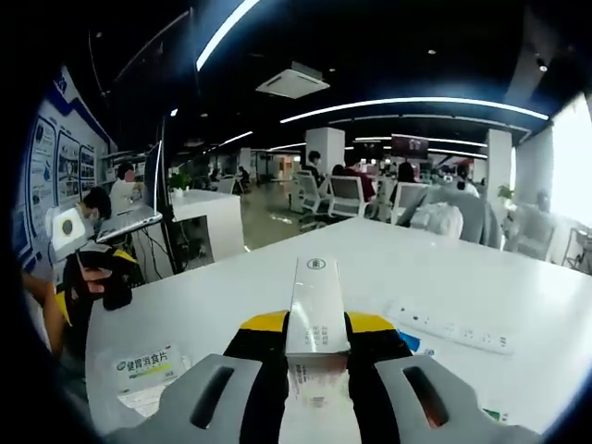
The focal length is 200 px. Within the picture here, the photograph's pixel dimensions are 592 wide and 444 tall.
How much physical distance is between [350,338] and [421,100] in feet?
14.71

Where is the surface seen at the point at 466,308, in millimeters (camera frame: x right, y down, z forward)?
(329, 182, 303)

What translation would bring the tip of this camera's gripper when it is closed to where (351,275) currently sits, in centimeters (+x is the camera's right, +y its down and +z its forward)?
(8.1, 7.3, 35.5)

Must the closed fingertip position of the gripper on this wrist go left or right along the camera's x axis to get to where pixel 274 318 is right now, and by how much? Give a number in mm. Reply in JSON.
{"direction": "left", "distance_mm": 33}

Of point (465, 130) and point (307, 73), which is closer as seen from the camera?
point (307, 73)

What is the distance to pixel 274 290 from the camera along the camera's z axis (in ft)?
1.36

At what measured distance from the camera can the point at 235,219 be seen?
77.47 inches

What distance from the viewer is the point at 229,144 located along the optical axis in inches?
188.98

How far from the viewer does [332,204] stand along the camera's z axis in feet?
8.15

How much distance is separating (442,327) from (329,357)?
33.3cm

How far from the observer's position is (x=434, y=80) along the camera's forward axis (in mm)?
2243

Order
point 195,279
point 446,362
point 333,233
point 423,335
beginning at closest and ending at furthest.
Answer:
1. point 446,362
2. point 423,335
3. point 195,279
4. point 333,233

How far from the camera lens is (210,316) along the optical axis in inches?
12.18

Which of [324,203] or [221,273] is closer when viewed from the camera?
[221,273]

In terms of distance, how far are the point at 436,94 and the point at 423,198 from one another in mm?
3329

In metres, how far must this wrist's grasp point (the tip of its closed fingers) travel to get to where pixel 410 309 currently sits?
0.30

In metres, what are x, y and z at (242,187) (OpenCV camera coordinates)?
(-2.032, -1.051, 5.128)

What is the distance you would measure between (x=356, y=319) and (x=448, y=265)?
557mm

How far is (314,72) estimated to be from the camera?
2.57 meters

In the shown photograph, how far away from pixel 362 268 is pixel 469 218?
0.83 meters

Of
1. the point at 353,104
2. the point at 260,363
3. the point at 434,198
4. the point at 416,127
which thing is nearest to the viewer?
the point at 260,363

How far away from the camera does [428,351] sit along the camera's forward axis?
228mm

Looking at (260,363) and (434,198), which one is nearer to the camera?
(260,363)

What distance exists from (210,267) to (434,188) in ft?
4.28

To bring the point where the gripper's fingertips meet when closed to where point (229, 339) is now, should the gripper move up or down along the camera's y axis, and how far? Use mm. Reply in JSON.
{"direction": "down", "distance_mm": 137}

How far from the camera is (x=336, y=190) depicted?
7.879ft

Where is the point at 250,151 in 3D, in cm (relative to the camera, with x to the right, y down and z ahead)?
(-184.2, -207.7, 501.7)
